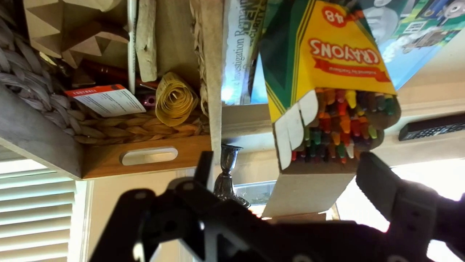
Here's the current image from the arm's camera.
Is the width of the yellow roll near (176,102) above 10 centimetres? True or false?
False.
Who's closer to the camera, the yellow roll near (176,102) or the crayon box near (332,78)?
The crayon box.
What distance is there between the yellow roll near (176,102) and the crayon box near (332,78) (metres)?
0.224 metres.
